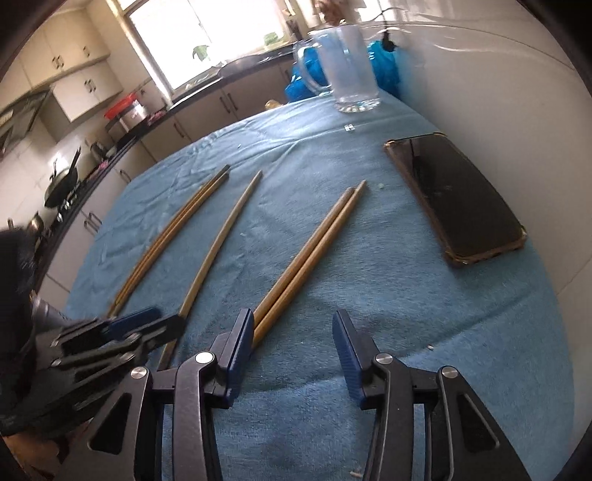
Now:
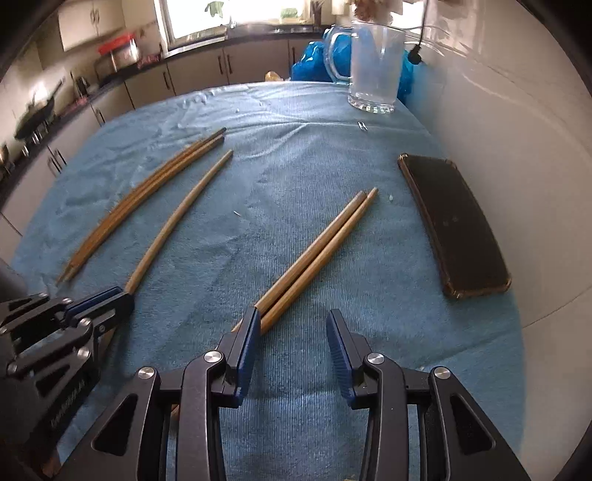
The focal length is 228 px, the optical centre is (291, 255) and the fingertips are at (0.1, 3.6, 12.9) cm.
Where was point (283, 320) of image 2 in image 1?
[284, 317]
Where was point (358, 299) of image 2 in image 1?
[354, 286]
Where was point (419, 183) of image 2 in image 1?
[406, 164]
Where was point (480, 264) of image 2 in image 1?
[484, 225]
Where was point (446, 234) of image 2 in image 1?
[440, 204]
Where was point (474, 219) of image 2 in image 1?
[471, 181]
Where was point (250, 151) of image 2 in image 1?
[251, 179]
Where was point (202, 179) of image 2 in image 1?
[214, 212]
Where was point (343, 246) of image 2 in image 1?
[335, 241]
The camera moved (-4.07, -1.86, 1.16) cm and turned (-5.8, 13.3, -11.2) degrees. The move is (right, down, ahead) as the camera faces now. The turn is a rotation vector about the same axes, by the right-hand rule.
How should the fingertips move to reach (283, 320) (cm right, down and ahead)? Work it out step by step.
Match in image 1: (284, 317)
Lens distortion: small
Without the rotation = (284, 317) rotated by (5.8, -13.3, 11.2) degrees = (221, 287)
Shift in x = 221 − 283 = -62 px
Pixels from centre = 221 − 291 = -70 px
Depth = (focal length × move right − pixels from centre × move ahead) / shift = (228 × (-4.07) − (-70) × 1.16) / (-62) = (-927.96 − (-81.2)) / (-62) = -846.76 / (-62) = 13.7 cm
Right of the camera = (x − centre x) × depth / focal length = (283 − 291) × 13.7 / 228 = -0.5 cm
Down from the camera = (y − centre y) × depth / focal length = (320 − 255) × 13.7 / 228 = 3.9 cm
Offset = (right, down, depth) − fingertips = (-0.5, 3.9, 13.7) − (0.1, 3.6, 12.9) = (-0.6, 0.3, 0.8) cm
Is that point where the fingertips would close? maybe
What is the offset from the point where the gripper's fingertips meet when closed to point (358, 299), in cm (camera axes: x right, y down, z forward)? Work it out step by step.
Match in image 1: (354, 286)
Lens distortion: small
Without the rotation = (354, 286) rotated by (5.8, -13.3, 11.2) degrees = (295, 268)
Shift in x = 295 − 358 = -63 px
Pixels from centre = 295 − 291 = 4 px
Depth = (focal length × move right − pixels from centre × move ahead) / shift = (228 × (-4.07) − 4 × 1.16) / (-63) = (-927.96 − 4.64) / (-63) = -932.6 / (-63) = 14.8 cm
Right of the camera ≈ 4.5 cm
Down from the camera ≈ 2.9 cm
Offset = (right, down, depth) − fingertips = (4.5, 2.9, 14.8) − (0.1, 3.6, 12.9) = (4.4, -0.7, 1.9) cm
Is that point where the fingertips would close? no
